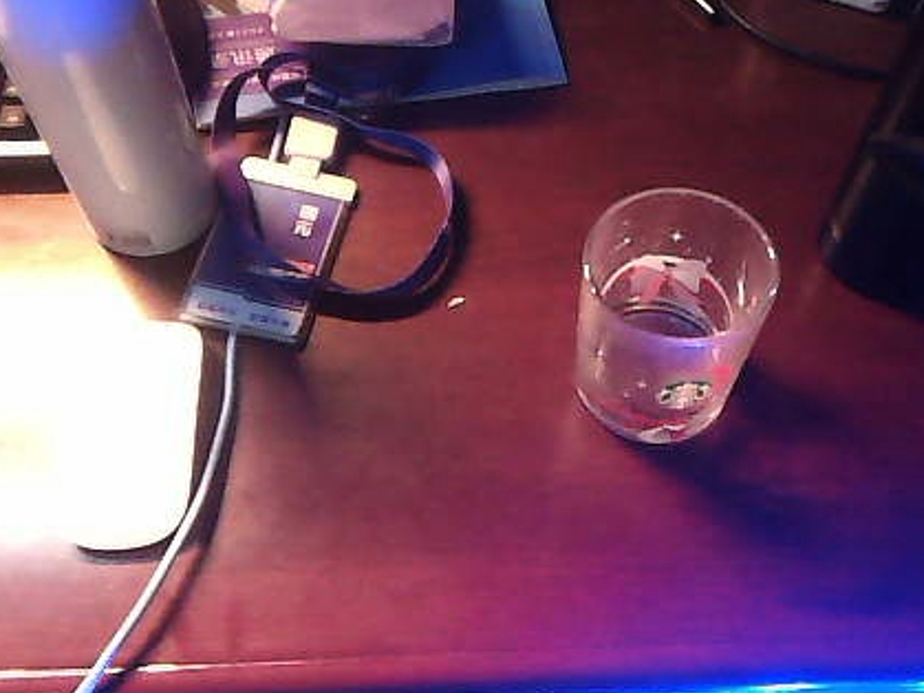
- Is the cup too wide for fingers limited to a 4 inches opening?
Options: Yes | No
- No
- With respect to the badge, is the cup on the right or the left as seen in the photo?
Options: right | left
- right
